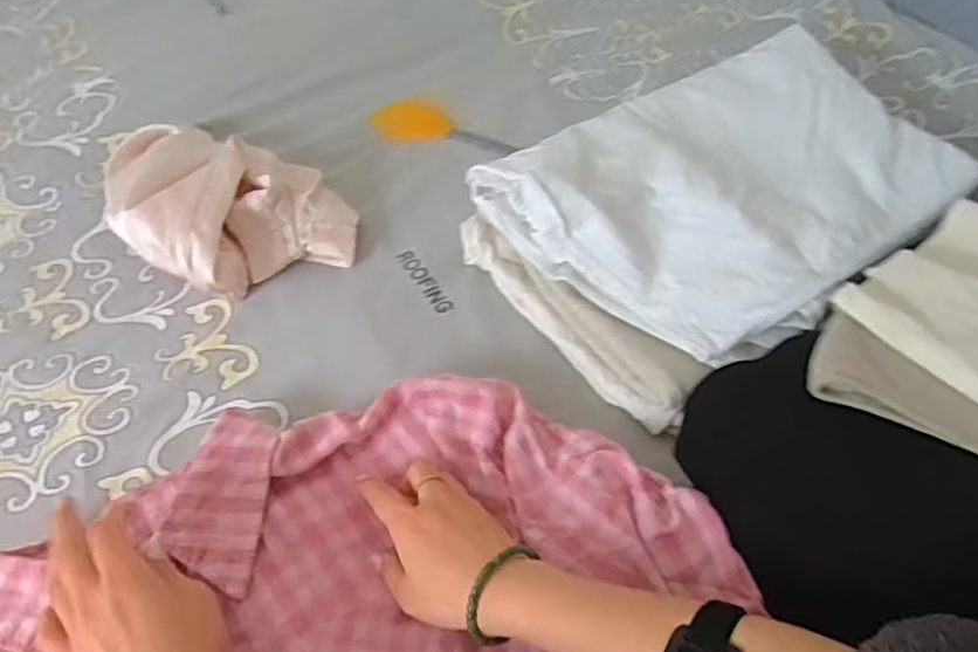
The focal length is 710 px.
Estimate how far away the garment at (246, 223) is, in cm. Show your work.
Edges: (106, 161), (353, 263)
Actual size ~ 25.4 cm
Apparent size = sqrt((353 - 106)**2 + (263 - 161)**2) = 267 px
Distance = focal length * actual size / apparent size = 710 * 25.4 / 267 = 67.5 cm
